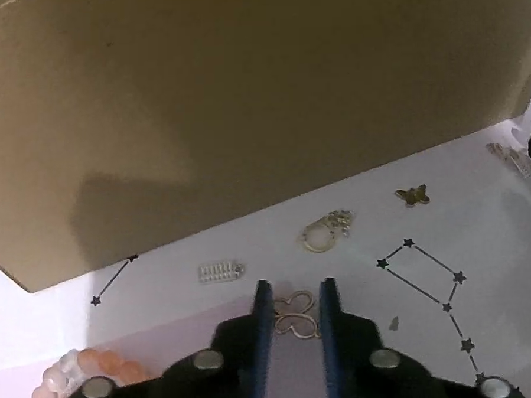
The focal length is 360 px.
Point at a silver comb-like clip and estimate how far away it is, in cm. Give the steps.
Pixel: (222, 272)
Endpoints: (197, 273), (245, 269)
Span in pixels = sqrt((245 - 197)^2 + (273 - 269)^2) = 48 px
Actual span: about 1.9 cm
Depth = focal length * actual span / span in pixels = 360 * 1.9 / 48 = 14.2 cm
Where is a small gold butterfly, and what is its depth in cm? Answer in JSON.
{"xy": [414, 195], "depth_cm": 16.0}
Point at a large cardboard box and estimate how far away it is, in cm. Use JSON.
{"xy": [206, 76], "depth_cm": 9.7}
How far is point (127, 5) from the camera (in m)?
0.071
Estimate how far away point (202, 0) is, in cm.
7.9
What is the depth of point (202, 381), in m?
0.073
